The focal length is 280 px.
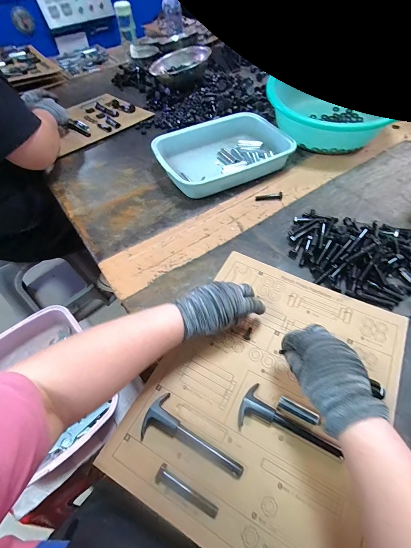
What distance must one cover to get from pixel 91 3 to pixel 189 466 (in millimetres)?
2865

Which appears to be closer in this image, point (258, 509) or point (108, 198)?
point (258, 509)

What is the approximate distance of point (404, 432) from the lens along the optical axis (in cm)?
35.9

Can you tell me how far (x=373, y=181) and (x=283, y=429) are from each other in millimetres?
614

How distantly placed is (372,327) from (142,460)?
0.37 metres

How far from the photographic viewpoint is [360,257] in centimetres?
48.7

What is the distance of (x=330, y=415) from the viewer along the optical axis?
0.26 meters

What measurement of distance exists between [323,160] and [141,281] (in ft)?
1.88

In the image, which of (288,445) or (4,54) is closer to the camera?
(288,445)

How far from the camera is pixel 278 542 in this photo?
28.7cm

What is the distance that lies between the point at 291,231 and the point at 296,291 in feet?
0.50

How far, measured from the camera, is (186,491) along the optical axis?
31.4 centimetres

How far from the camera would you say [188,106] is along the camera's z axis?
90.2 cm

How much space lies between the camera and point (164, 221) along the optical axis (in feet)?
2.02

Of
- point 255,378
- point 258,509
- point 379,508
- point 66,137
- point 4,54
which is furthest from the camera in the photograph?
point 4,54

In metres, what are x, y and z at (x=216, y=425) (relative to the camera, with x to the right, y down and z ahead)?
(0.014, 0.193, 0.355)

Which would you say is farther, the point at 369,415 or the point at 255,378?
the point at 255,378

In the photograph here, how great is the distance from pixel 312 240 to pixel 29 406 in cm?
48.6

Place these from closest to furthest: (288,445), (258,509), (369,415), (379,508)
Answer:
(379,508) < (369,415) < (258,509) < (288,445)

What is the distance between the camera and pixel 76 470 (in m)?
0.53

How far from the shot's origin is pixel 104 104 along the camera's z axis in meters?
1.03

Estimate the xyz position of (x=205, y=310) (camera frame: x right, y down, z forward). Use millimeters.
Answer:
(0, 48, 364)

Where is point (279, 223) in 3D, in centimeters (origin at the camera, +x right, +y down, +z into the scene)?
(15.8, -10.8, 59.3)
